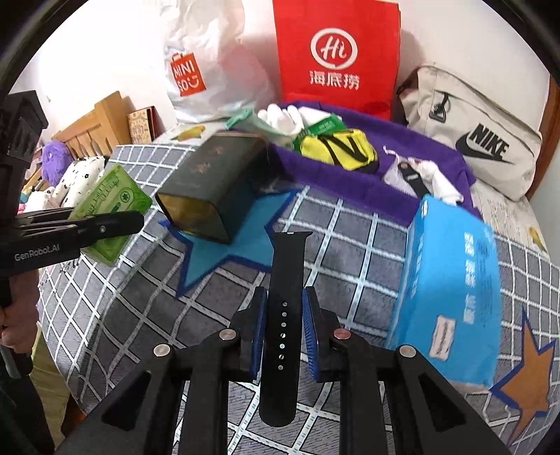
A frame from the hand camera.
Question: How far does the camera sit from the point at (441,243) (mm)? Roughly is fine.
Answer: 132 millimeters

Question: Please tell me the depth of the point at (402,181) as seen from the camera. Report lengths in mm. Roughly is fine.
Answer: 249 millimeters

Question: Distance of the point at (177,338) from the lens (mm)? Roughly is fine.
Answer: 152 millimeters

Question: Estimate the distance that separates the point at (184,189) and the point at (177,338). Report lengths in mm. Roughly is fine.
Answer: 131 millimeters

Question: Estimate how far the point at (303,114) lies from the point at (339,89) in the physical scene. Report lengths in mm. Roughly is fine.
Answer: 102 millimeters

